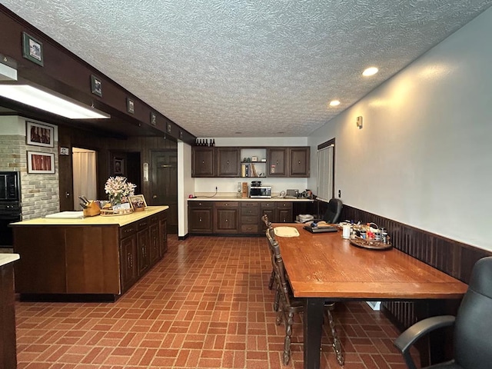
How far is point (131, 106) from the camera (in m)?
2.84
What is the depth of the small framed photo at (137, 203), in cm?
372.1
